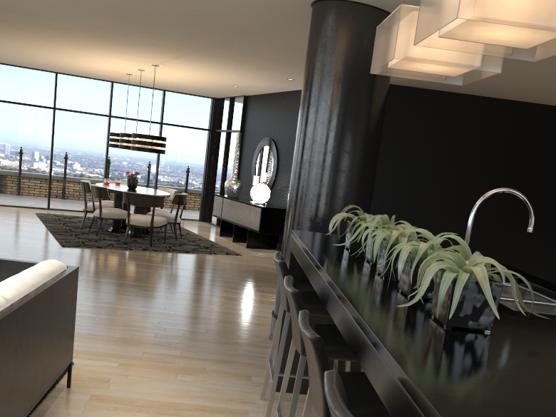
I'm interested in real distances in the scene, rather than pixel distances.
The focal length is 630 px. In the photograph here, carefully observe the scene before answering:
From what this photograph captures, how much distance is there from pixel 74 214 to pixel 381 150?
6.64 meters

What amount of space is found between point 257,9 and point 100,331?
9.86 ft

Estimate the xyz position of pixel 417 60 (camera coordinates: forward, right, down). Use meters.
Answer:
(3.20, 0.68, -0.72)

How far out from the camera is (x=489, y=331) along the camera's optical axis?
5.93ft

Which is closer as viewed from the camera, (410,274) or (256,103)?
(410,274)

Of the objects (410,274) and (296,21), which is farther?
(296,21)

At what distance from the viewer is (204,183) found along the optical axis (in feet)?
46.7

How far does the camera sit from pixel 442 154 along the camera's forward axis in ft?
29.6

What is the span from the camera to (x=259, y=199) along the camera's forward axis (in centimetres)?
1078

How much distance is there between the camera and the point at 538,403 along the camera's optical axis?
4.03 feet

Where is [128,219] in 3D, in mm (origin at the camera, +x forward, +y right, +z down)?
(9538, -2268, 164)

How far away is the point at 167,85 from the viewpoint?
12.8 meters

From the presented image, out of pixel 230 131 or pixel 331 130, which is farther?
pixel 230 131

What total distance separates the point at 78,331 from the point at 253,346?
1.39 meters

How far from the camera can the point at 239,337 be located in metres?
5.24

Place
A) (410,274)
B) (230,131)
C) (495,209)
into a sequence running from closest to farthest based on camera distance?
1. (410,274)
2. (495,209)
3. (230,131)

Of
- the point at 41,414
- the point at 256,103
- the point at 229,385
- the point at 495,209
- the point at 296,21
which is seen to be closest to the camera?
the point at 41,414

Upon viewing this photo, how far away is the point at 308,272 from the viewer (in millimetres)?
3042

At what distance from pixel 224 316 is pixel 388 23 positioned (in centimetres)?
334

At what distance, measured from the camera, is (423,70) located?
11.8ft

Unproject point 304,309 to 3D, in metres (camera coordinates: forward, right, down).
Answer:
(2.65, 0.11, 0.43)

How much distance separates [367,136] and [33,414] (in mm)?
3272

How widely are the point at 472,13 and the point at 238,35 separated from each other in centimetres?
479
